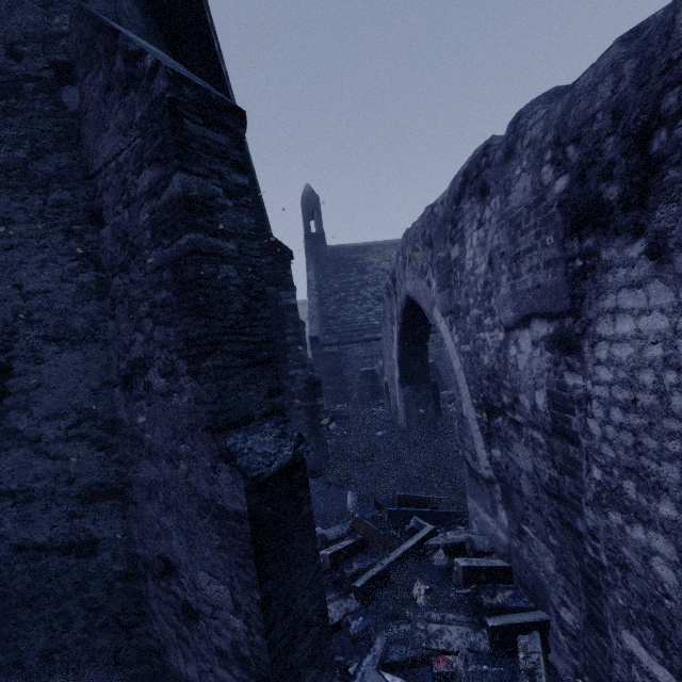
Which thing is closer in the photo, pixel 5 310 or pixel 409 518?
pixel 5 310

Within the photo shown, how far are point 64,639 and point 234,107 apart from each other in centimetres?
497

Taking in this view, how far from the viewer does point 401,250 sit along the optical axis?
6.84m

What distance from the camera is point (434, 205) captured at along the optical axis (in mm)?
4625

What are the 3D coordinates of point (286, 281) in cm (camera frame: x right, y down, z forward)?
(-120, -130, 748)

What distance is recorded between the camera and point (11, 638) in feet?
10.3

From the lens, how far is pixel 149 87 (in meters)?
2.43

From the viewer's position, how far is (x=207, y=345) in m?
2.38

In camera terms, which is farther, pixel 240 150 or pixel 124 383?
pixel 124 383

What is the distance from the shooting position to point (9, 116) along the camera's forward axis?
3.13 m

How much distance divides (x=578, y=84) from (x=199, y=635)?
4.54m

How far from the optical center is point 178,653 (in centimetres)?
291

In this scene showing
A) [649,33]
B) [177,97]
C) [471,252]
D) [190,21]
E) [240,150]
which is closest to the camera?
[649,33]

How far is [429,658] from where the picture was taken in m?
3.05

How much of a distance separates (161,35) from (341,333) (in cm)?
1254

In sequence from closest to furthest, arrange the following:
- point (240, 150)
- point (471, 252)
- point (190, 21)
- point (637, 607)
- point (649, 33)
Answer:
point (649, 33), point (637, 607), point (240, 150), point (471, 252), point (190, 21)

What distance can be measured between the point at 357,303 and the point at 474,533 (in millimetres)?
14304

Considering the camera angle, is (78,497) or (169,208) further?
(78,497)

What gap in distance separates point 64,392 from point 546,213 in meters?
4.25

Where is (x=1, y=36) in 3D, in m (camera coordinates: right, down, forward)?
(-3.11, -2.79, 3.12)

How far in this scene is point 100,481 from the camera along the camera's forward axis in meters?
3.18

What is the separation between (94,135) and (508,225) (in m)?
3.64

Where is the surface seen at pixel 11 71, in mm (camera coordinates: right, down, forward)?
(-3028, -2470, 3131)
